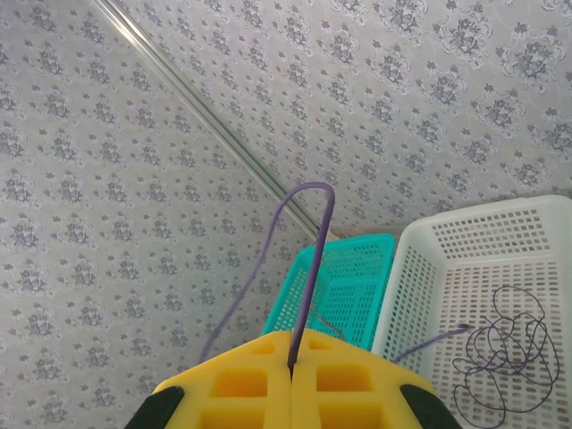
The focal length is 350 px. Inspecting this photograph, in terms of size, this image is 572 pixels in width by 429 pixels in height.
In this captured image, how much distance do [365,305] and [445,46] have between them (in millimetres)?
494

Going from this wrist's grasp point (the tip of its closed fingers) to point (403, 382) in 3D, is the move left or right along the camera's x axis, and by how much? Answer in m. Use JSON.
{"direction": "right", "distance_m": 0.020}

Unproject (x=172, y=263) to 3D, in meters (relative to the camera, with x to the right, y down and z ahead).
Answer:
(-0.271, 0.115, 0.827)

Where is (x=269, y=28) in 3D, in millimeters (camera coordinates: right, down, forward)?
(-31, -326, 605)

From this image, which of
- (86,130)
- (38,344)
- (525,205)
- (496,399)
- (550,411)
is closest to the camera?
(550,411)

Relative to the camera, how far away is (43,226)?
0.677 meters

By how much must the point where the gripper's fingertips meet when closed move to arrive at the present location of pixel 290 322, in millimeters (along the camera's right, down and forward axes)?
(7, 198, 667)

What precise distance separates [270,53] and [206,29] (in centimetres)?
14.8

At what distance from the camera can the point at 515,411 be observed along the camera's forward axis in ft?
1.444

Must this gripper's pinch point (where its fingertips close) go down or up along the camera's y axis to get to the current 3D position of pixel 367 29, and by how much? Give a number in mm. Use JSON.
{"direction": "up", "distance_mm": 312}

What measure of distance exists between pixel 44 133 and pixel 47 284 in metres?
0.298

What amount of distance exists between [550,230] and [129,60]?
890 millimetres

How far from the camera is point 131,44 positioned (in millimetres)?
792

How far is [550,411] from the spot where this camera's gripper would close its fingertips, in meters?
0.506

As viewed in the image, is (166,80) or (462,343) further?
(166,80)

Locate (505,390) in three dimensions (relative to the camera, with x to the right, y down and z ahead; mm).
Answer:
(296, 238, 468)

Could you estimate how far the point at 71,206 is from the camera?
0.707m

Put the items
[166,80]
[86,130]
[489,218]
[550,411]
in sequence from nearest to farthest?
[550,411]
[489,218]
[86,130]
[166,80]

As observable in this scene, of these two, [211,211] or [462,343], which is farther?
[211,211]

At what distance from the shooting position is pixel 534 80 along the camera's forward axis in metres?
0.455

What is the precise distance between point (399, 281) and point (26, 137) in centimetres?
75.0

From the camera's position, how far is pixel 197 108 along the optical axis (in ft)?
2.843

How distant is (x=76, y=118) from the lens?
2.366ft

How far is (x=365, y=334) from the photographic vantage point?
1.812 feet

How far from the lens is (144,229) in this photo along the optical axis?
79.1cm

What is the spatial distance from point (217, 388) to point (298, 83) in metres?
0.669
